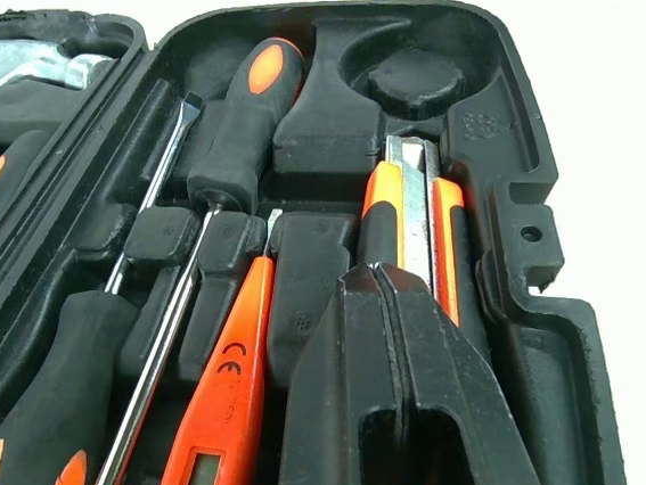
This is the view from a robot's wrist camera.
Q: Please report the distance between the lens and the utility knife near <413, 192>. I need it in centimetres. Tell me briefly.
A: About 13.1 cm from the camera.
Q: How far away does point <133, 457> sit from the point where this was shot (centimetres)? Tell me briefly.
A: Its depth is about 10.4 cm.
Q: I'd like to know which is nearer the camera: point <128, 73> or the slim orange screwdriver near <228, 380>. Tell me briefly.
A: The slim orange screwdriver near <228, 380> is closer.
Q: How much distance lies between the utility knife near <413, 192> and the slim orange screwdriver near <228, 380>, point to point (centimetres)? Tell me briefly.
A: That's roughly 7.3 cm.
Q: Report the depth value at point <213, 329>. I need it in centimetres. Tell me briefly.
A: The depth is 11.0 cm.
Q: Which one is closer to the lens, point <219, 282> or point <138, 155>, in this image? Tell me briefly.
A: Point <219, 282> is in front.
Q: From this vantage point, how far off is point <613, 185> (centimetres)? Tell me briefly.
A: Maybe 15.2 cm.
